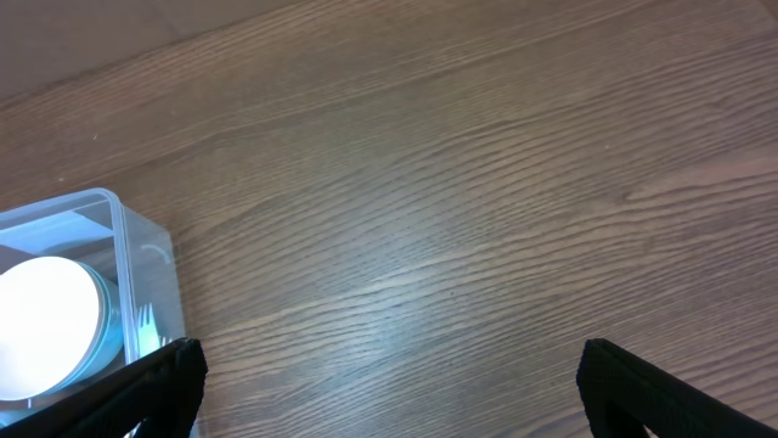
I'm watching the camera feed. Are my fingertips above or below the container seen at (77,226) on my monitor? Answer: Below.
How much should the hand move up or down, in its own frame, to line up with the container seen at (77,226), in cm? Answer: 9.2 centimeters down.
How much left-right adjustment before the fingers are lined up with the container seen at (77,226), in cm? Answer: 29.6 centimeters to the left.
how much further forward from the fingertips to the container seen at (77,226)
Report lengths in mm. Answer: Approx. 261 millimeters.
